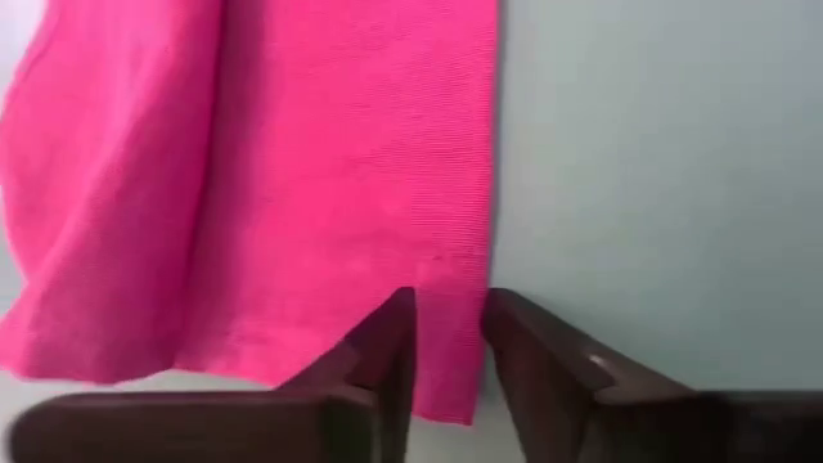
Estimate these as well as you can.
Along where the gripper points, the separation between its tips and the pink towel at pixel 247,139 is 0.039 m.
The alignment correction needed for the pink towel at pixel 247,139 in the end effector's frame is 0.064 m to the left and 0.039 m up.
